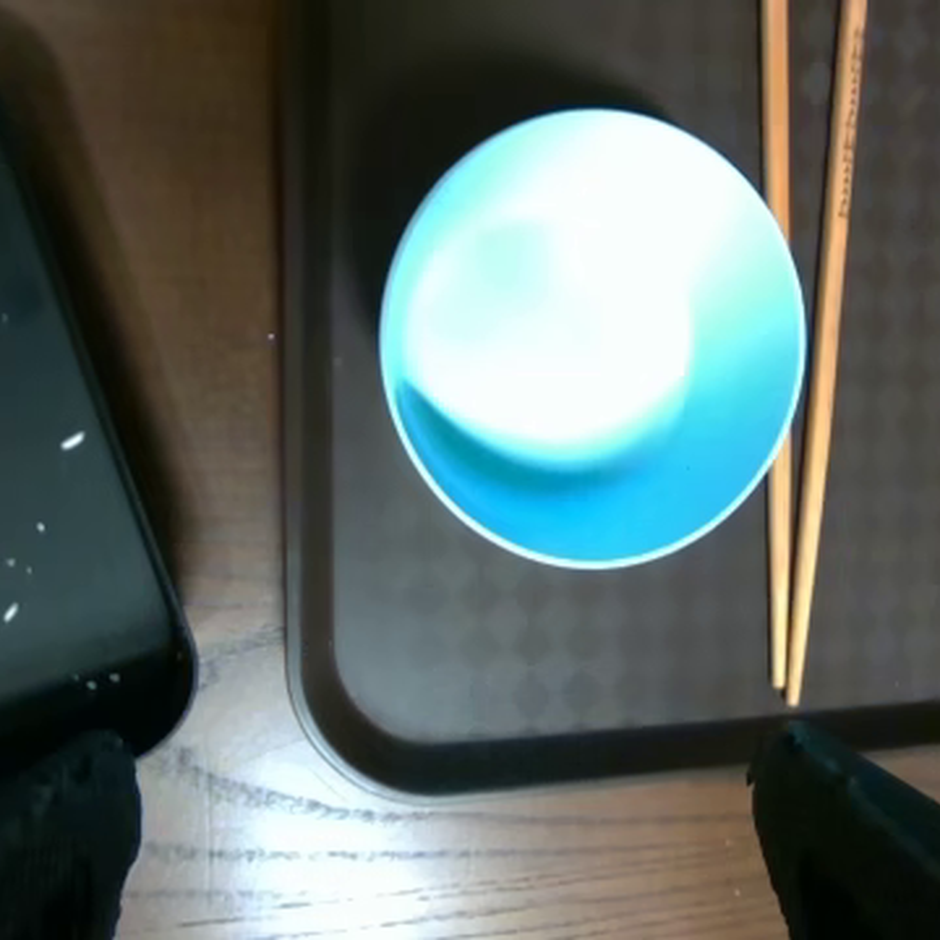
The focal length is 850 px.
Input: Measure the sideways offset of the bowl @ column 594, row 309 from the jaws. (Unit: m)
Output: 0.049 m to the right
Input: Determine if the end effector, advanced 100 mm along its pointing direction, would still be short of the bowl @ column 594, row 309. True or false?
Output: True
